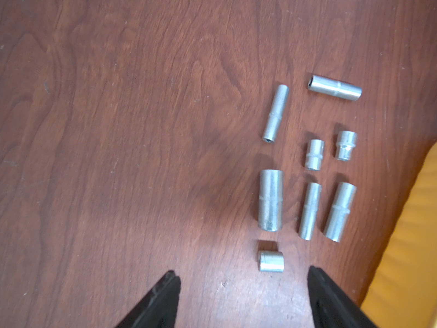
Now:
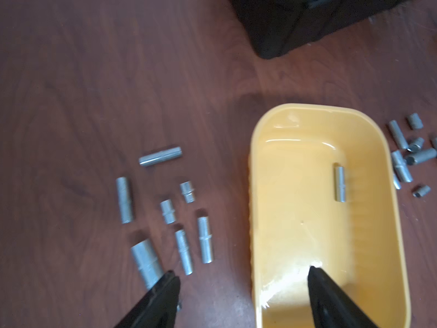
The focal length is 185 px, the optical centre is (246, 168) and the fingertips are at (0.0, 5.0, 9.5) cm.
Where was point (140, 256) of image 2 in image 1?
[270, 186]
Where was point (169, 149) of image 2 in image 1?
[346, 84]
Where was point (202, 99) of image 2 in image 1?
[403, 48]
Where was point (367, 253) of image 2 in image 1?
out of view
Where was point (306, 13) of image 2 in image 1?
out of view
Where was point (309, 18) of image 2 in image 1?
out of view
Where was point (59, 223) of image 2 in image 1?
[200, 100]
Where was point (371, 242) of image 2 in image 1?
out of view
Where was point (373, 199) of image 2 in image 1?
out of view
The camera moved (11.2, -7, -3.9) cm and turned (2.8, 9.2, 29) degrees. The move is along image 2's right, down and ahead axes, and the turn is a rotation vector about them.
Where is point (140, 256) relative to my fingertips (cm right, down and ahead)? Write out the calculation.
Match in image 1: (270, 186)
Lens distortion: small
Without the rotation = (270, 186) rotated by (-2.8, -9.2, -29) degrees = (249, 188)
Disparity in x = 249 − 140 = 109 px
Pixels from centre = 249 − 246 = 3 px
Depth = (focal length × move right − pixels from centre × move ahead) ÷ disparity = (185 × 11.2 − 3 × (-3.9)) ÷ 109 = (2072 − (-11.7)) ÷ 109 = 2083.7 ÷ 109 = 19.1 cm
Right of the camera ≈ -10.9 cm
Down from the camera ≈ 8.6 cm
From the fingertips = (right, down, depth) − fingertips = (-10.9, 8.6, 19.1) − (0.0, 5.0, 9.5) = (-10.9, 3.6, 9.6) cm
Between the fingers? no
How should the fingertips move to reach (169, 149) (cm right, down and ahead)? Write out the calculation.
Match in image 1: (346, 84)
Lens distortion: small
Without the rotation = (346, 84) rotated by (-2.8, -9.2, -29) degrees = (264, 70)
Disparity in x = 264 − 169 = 95 px
Pixels from centre = 264 − 246 = 18 px
Depth = (focal length × move right − pixels from centre × move ahead) ÷ disparity = (185 × 11.2 − 18 × (-3.9)) ÷ 95 = (2072 − (-70.2)) ÷ 95 = 2142.2 ÷ 95 = 22.5 cm
Right of the camera = (x − centre x) × depth ÷ focal length = (169 − 246) × 22.5 ÷ 185 = -9.4 cm
Down from the camera = (y − centre y) × depth ÷ focal length = (149 − 168) × 22.5 ÷ 185 = -2.3 cm
From the fingertips = (right, down, depth) − fingertips = (-9.4, -2.3, 22.5) − (0.0, 5.0, 9.5) = (-9.4, -7.3, 13.0) cm
Between the fingers? no
